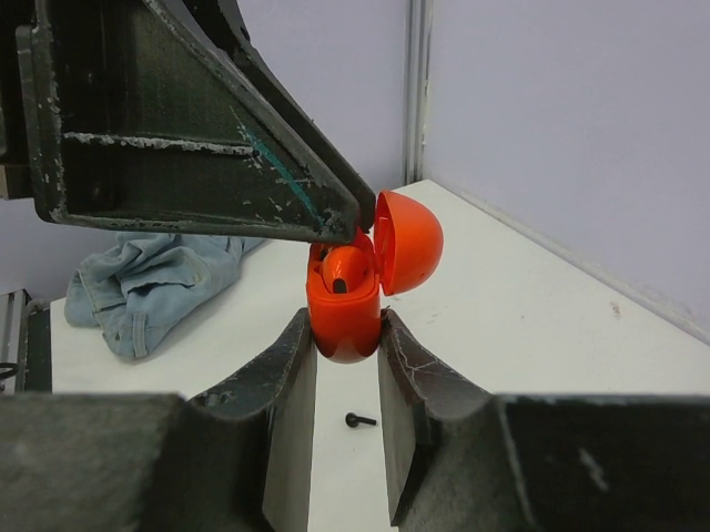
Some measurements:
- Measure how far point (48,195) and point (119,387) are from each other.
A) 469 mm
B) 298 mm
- A
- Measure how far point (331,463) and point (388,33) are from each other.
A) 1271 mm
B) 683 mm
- B
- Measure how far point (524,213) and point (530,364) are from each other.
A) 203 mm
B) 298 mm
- B
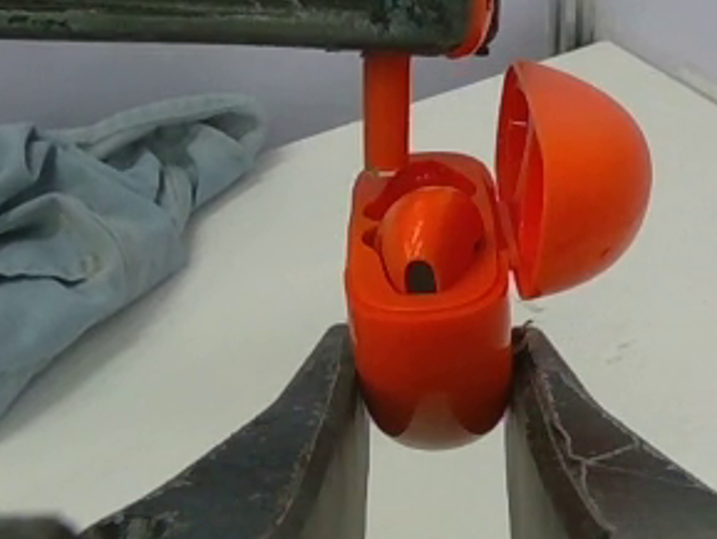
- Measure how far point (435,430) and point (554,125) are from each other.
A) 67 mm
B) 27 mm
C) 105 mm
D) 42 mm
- D
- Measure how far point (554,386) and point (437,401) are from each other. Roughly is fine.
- 15 mm
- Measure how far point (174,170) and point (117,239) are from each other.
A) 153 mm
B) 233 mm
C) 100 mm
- C
